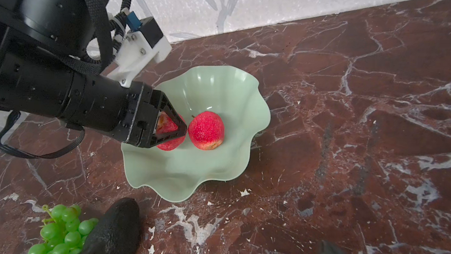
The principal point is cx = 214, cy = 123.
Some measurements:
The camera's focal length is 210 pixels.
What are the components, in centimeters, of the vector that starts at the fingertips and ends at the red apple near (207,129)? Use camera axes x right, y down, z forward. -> (-0.1, -4.9, 21.7)
